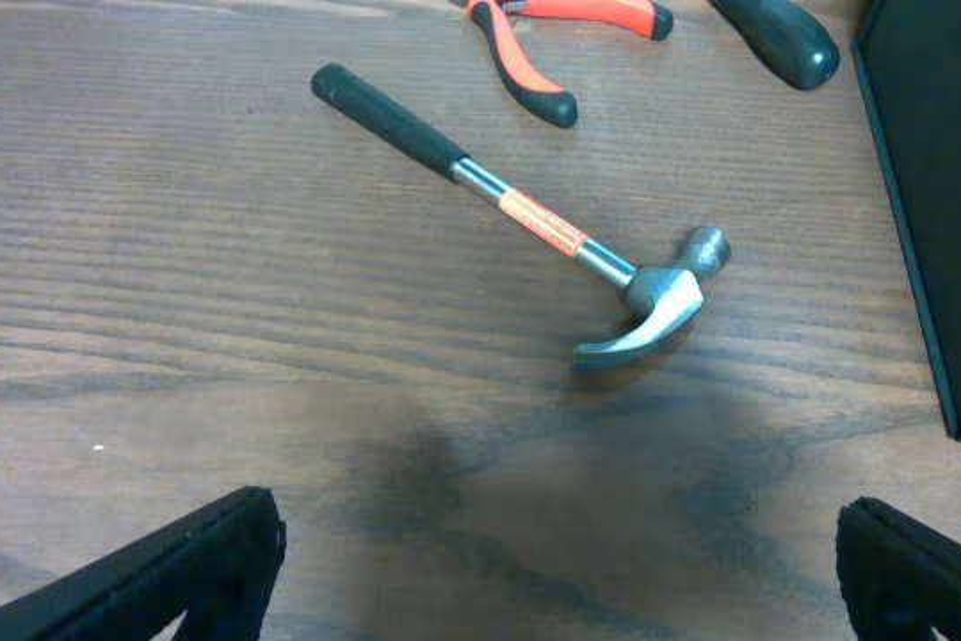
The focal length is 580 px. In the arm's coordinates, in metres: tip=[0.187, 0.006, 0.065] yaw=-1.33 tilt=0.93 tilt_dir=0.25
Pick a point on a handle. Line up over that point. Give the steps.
Handle: at (342, 89)
Going straight down, the gripper lands at: (562, 564)
Offset right in the image ≈ -0.091 m
Offset up in the image ≈ 0.177 m
Image right, in the arm's axes = (cos(yaw), sin(yaw)) = (cos(-1.33), sin(-1.33)) = (0.238, -0.971)
Image up, in the arm's axes = (-sin(yaw), cos(yaw)) = (0.971, 0.238)
Move = offset right × image right + offset up × image up = -0.091 × (0.238, -0.971) + 0.177 × (0.971, 0.238) = (0.150, 0.130) m
Target = tip + move = (0.187, 0.006) + (0.150, 0.130) = (0.337, 0.136) m
Length of the move = √(0.150² + 0.130²) = 0.198 m
Lined up to begin with (within 0.02 m)? 0.198 ≥ 0.02, so no
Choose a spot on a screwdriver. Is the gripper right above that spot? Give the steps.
Screwdriver: at (785, 36)
Going straight down, the gripper lands at: (562, 564)
Offset right in the image ≈ 0.090 m
Offset up in the image ≈ 0.204 m
Image right, in the arm's axes = (cos(yaw), sin(yaw)) = (cos(-1.33), sin(-1.33)) = (0.238, -0.971)
Image up, in the arm's axes = (-sin(yaw), cos(yaw)) = (0.971, 0.238)
Move = offset right × image right + offset up × image up = 0.090 × (0.238, -0.971) + 0.204 × (0.971, 0.238) = (0.220, -0.039) m
Target = tip + move = (0.187, 0.006) + (0.220, -0.039) = (0.407, -0.033) m
Length of the move = √(0.220² + (-0.039)²) = 0.223 m
Lined up (within 0.02 m)? 0.223 ≥ 0.02, so no
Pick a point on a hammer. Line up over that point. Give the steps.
Hammer: at (659, 291)
Going straight down, the gripper lands at: (562, 564)
Offset right in the image ≈ 0.030 m
Offset up in the image ≈ 0.079 m
Image right, in the arm's axes = (cos(yaw), sin(yaw)) = (cos(-1.33), sin(-1.33)) = (0.238, -0.971)
Image up, in the arm's axes = (-sin(yaw), cos(yaw)) = (0.971, 0.238)
Move = offset right × image right + offset up × image up = 0.030 × (0.238, -0.971) + 0.079 × (0.971, 0.238) = (0.084, -0.010) m
Target = tip + move = (0.187, 0.006) + (0.084, -0.010) = (0.271, -0.004) m
Length of the move = √(0.084² + (-0.010)²) = 0.085 m
Lined up to begin with (within 0.02 m)? 0.085 ≥ 0.02, so no
